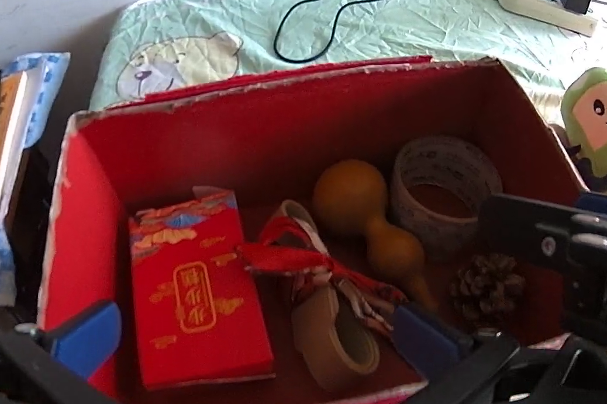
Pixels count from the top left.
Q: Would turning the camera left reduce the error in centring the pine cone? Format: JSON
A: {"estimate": "no"}
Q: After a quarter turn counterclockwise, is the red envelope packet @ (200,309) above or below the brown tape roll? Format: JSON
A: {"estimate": "below"}
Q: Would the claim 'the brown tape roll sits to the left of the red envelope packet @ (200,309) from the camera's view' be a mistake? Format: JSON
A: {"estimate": "yes"}
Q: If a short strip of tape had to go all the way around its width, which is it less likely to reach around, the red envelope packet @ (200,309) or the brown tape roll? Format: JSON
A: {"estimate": "the red envelope packet"}
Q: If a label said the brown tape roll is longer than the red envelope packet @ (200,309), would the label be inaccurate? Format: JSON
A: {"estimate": "yes"}
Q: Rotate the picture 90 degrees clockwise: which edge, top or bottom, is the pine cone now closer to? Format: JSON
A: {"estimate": "bottom"}
